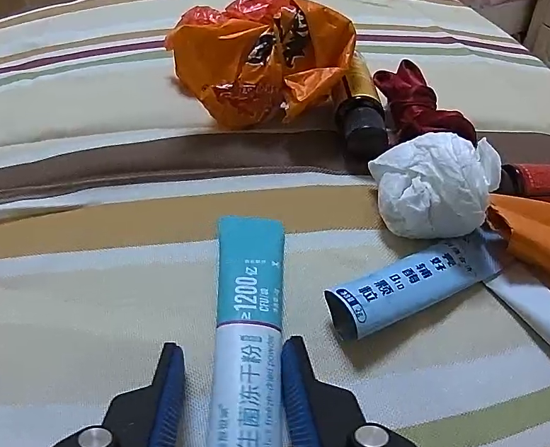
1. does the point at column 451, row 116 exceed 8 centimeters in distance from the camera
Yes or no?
yes
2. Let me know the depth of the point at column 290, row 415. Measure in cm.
about 10.4 centimeters
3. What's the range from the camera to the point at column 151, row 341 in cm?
about 12.5 centimeters
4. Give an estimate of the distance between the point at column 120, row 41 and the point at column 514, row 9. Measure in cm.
about 158.2 centimeters
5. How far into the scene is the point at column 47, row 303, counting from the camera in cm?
about 13.0 centimeters
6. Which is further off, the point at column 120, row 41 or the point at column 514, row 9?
the point at column 514, row 9
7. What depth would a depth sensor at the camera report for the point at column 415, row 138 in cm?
about 15.7 centimeters
